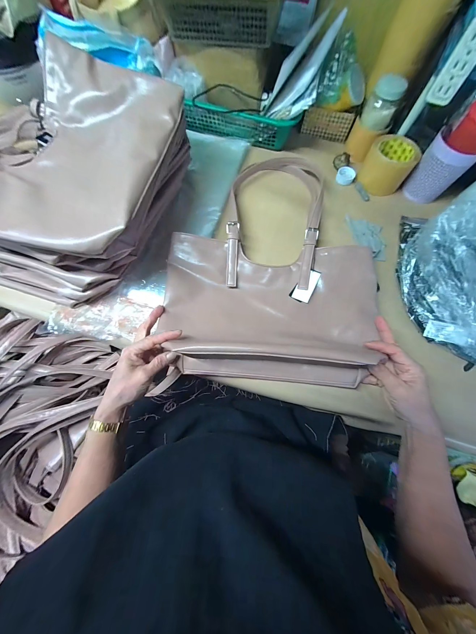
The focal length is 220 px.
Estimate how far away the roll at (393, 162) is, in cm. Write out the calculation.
Opposite edges: (409, 139), (367, 193)
Physical size ≈ 15.8 cm
Size in the image = √((409 − 367)² + (193 − 139)²) = 68 px
Distance from the camera = focal length × physical size ÷ size in the image = 220 × 15.8 ÷ 68 = 51.1 cm
